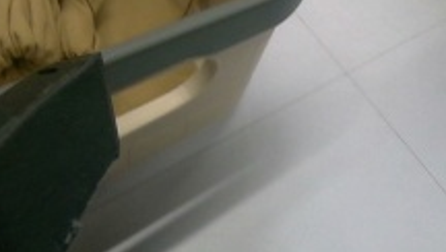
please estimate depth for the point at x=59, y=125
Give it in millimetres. Roughly 75 millimetres from the viewpoint.
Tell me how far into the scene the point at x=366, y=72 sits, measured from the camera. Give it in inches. 8.9 inches.
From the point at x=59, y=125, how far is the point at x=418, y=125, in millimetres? Approximately 188 millimetres.
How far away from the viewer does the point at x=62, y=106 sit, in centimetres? I'd say 7.5 centimetres.
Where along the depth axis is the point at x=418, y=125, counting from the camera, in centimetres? Close to 21.5 centimetres.
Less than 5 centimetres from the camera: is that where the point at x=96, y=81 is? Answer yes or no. No.
